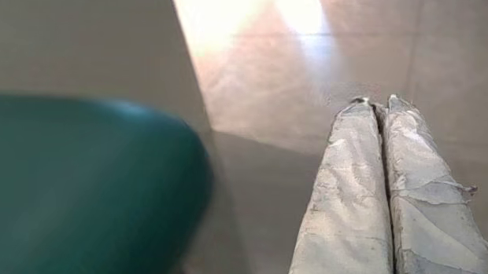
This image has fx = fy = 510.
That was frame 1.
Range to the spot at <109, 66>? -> About 101.7 centimetres.
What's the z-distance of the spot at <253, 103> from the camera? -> About 147.4 centimetres.
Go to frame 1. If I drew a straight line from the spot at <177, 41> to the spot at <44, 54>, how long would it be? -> About 39.0 centimetres.
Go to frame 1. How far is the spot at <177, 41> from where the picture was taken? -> About 121.9 centimetres.
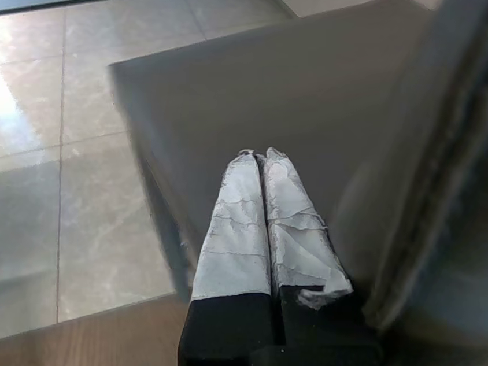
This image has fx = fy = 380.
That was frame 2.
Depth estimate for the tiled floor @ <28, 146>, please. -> About 106.5 centimetres.
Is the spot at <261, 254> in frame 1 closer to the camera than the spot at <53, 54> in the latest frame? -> Yes.
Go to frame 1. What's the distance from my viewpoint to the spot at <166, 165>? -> About 32.4 centimetres.
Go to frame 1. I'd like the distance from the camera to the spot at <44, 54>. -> About 87.7 centimetres.
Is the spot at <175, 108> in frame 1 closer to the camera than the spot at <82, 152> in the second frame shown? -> No.
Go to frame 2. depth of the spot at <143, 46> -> About 141.1 centimetres.
